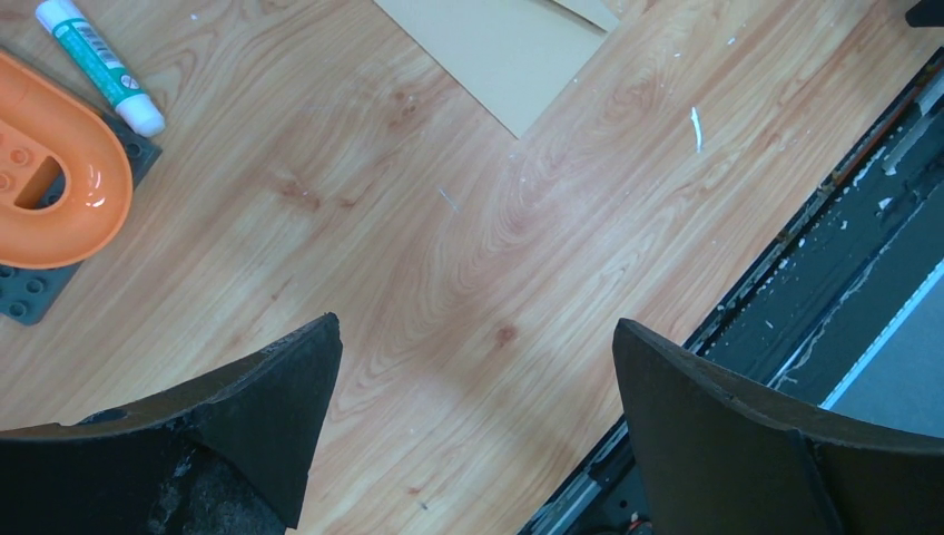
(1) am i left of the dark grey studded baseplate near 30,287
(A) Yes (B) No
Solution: (B) No
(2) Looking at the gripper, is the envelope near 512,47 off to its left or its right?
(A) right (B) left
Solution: (A) right
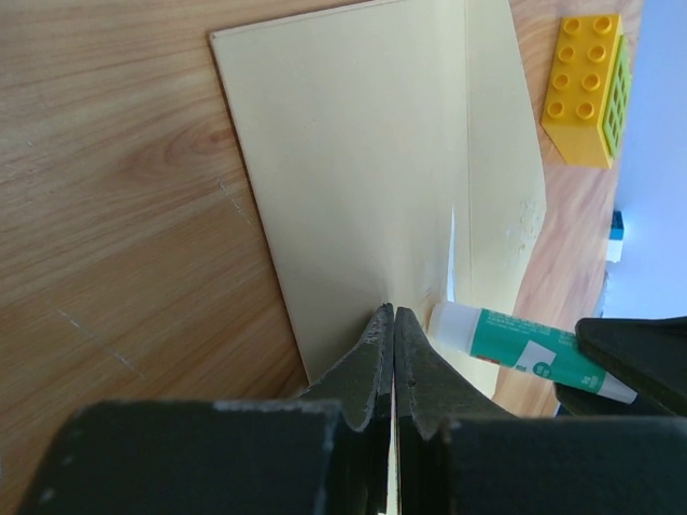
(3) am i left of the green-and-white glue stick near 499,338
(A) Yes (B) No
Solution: (A) Yes
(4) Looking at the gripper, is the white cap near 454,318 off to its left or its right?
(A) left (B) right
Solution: (B) right
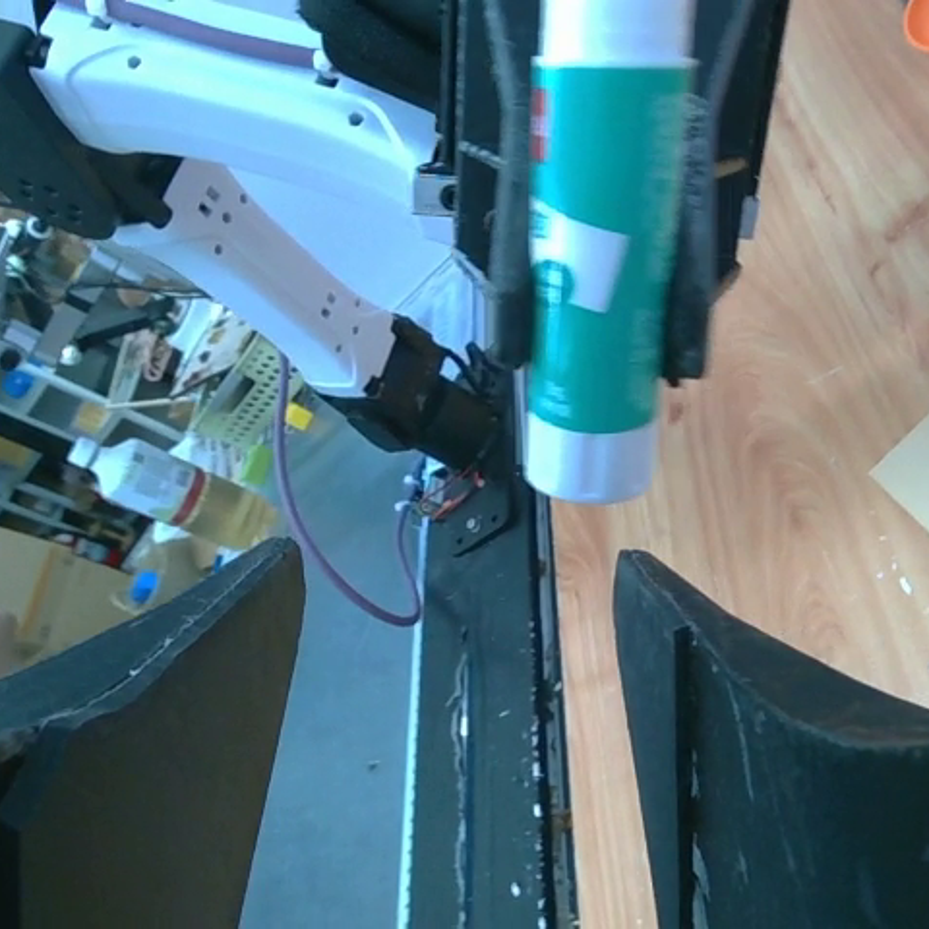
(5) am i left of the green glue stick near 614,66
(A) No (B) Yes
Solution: (B) Yes
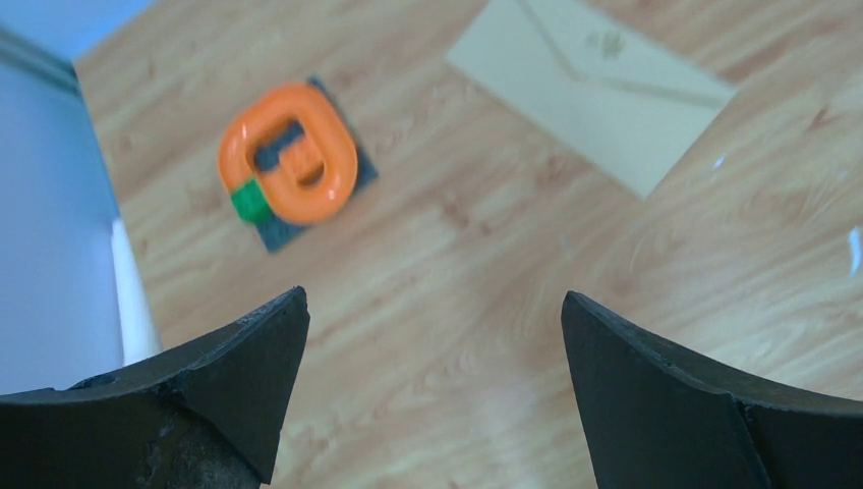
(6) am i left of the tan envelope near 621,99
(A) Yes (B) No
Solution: (A) Yes
